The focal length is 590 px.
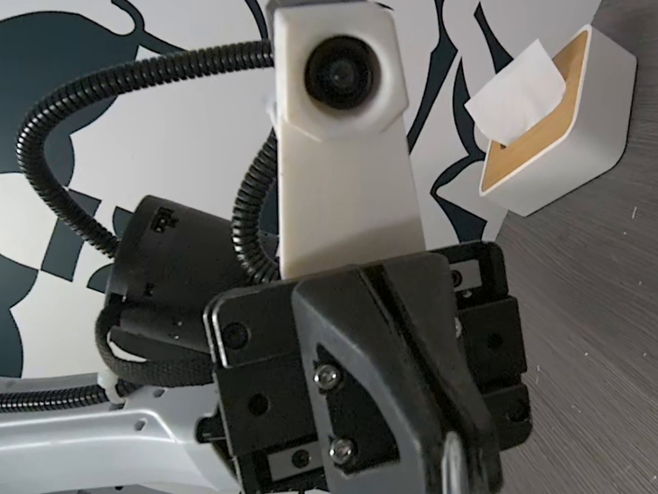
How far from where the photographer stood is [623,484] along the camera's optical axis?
0.361 metres

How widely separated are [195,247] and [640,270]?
338 millimetres

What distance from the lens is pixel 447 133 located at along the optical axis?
749mm

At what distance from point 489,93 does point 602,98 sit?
135 millimetres

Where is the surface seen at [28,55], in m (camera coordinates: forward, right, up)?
(0.698, -0.294, 0.182)

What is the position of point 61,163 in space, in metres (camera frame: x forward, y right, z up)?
(0.724, -0.276, 0.083)

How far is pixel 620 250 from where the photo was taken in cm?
45.4

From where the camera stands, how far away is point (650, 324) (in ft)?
1.282

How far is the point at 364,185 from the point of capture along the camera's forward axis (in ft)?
0.592

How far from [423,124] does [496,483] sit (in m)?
0.665

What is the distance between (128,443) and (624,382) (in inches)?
12.73

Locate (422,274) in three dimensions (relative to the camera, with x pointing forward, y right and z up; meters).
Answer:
(0.167, 0.027, -0.008)

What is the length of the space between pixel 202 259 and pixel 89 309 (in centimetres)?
55.0

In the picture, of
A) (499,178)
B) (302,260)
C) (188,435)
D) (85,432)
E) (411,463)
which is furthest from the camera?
(499,178)

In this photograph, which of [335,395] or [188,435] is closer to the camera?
[335,395]

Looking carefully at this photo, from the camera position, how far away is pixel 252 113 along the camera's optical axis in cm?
72.7

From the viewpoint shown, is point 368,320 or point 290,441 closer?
point 368,320

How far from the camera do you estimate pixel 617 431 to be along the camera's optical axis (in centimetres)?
38.5

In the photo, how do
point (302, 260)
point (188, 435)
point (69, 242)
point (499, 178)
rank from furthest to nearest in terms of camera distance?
point (69, 242), point (499, 178), point (188, 435), point (302, 260)

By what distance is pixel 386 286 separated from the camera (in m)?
0.173

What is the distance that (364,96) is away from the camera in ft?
0.568

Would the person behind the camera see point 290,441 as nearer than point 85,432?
Yes

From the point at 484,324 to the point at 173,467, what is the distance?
20.7 cm
